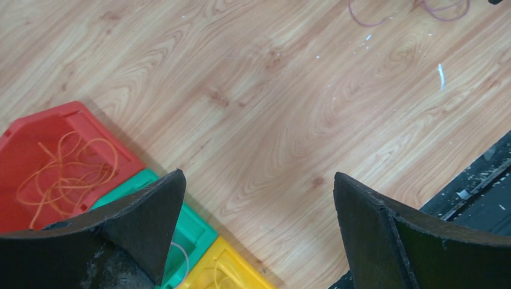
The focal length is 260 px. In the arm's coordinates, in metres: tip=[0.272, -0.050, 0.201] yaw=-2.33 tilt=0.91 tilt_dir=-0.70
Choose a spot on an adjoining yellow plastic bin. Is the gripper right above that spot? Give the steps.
Adjoining yellow plastic bin: pixel (222, 261)
Going straight down, the gripper lands at: (268, 162)
Offset right in the picture: about -0.052 m
Offset up in the picture: about -0.115 m
Picture right, in the arm's axes = (cos(yaw), sin(yaw)) = (cos(-2.33), sin(-2.33)) = (-0.688, -0.725)
Picture up, in the arm's axes = (-sin(yaw), cos(yaw)) = (0.725, -0.688)
Move = offset right * picture right + offset up * picture up = -0.052 * (-0.688, -0.725) + (-0.115) * (0.725, -0.688) = (-0.048, 0.117) m
New position = tip + move = (0.272, -0.050) + (-0.048, 0.117) = (0.224, 0.067) m
Length of the move = sqrt((-0.048)^2 + 0.117^2) = 0.126 m
Lined up (within 0.02 m)? 0.126 >= 0.02, so no
